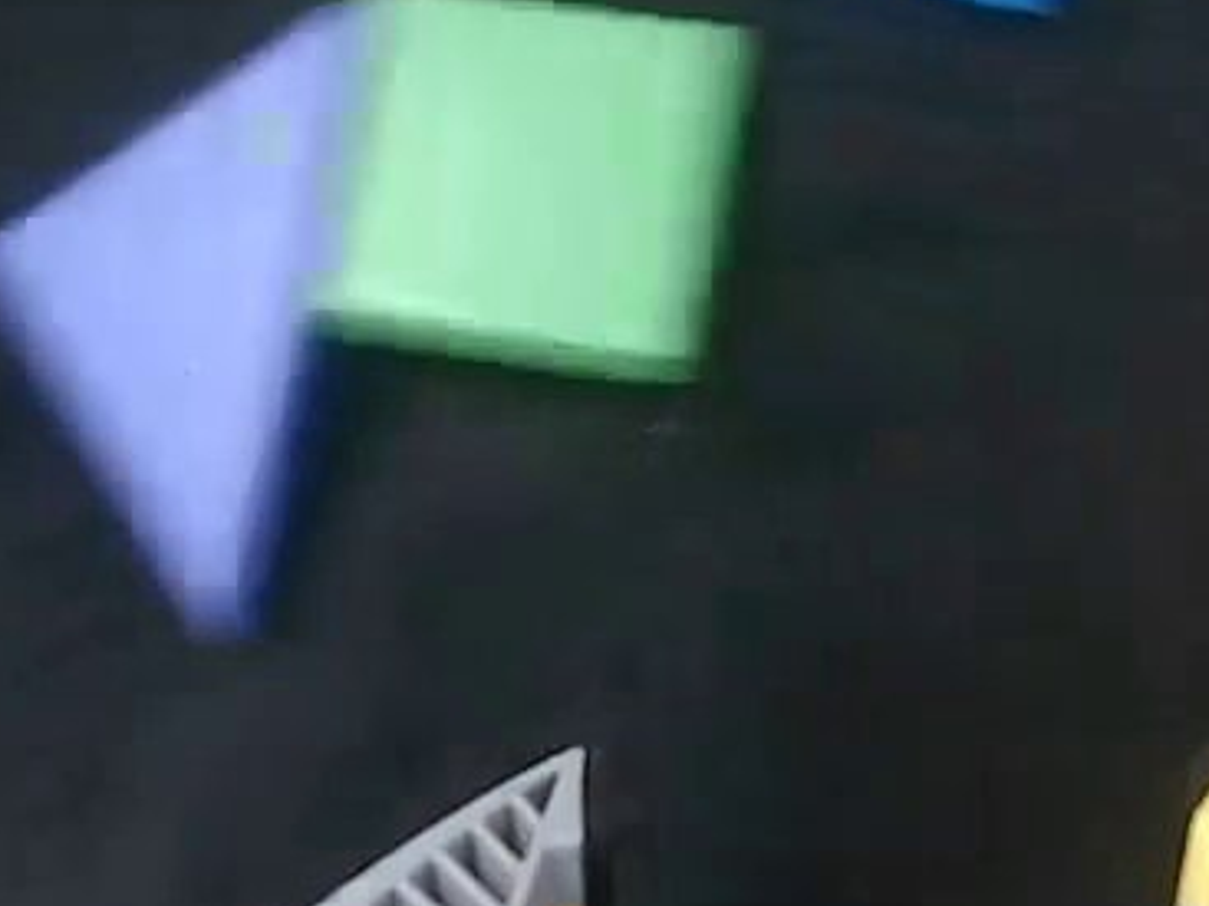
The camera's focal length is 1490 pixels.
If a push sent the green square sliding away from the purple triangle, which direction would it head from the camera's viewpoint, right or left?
right
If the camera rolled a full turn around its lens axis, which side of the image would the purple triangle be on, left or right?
left
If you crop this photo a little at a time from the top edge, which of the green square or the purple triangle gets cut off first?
the green square
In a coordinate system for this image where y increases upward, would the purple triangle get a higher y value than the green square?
no
